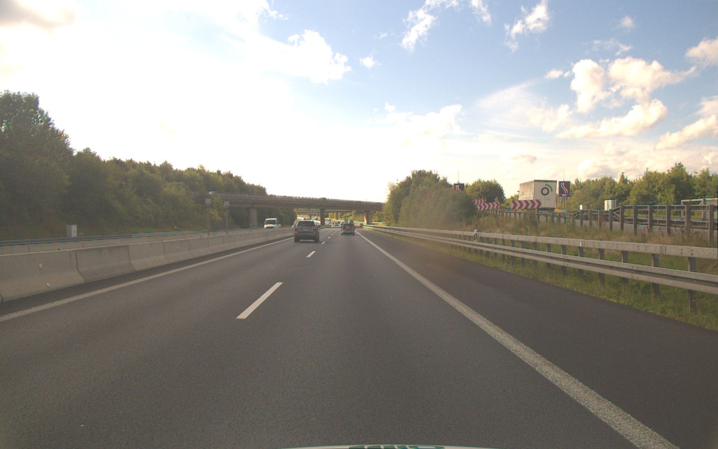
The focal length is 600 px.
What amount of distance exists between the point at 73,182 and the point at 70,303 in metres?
55.6

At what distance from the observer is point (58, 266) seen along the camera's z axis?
13.5 m

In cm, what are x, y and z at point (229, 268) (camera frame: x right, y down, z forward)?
(-448, 149, 2002)

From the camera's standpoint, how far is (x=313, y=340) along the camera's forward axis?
794 cm

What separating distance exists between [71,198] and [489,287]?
58.4m

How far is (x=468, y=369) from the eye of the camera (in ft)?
21.3

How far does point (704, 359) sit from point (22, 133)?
5344cm

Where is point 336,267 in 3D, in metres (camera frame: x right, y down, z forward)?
(-0.99, 1.55, 21.22)

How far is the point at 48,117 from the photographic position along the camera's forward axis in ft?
171

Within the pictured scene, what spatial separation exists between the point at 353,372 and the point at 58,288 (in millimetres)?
9471

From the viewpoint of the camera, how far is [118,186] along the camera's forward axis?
79871mm

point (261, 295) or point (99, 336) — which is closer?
point (99, 336)

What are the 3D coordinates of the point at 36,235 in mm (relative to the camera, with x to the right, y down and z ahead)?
(-27769, 1172, 51025)

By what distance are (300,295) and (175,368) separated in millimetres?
6537

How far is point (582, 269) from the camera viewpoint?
16601mm

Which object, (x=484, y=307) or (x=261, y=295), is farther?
(x=261, y=295)

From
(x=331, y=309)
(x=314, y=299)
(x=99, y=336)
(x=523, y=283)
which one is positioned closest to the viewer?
(x=99, y=336)

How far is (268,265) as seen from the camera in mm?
21635

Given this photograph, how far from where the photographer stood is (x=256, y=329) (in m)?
8.71

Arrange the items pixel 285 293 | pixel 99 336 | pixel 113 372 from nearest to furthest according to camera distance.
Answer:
1. pixel 113 372
2. pixel 99 336
3. pixel 285 293

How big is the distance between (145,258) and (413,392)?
15.8 m

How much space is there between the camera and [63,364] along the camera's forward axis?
6.45 metres

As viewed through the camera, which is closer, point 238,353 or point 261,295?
point 238,353
